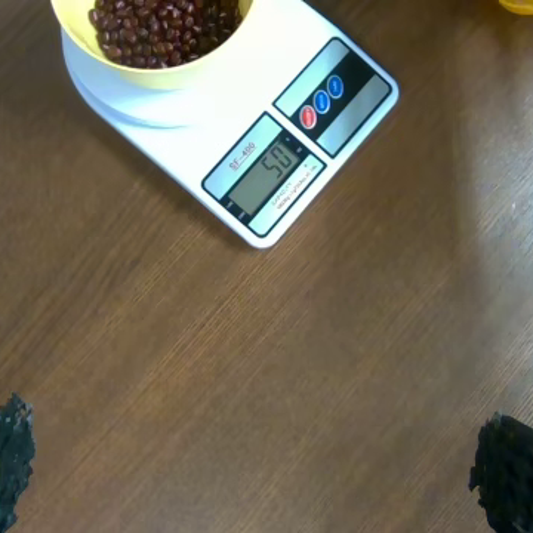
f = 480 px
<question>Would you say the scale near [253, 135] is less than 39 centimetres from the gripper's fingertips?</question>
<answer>yes</answer>
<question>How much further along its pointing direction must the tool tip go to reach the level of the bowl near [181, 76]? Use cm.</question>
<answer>22.5 centimetres</answer>
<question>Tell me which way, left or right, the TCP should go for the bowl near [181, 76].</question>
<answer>left</answer>
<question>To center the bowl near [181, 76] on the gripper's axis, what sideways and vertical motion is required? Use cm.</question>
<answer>4.6 centimetres to the left, 5.0 centimetres up</answer>
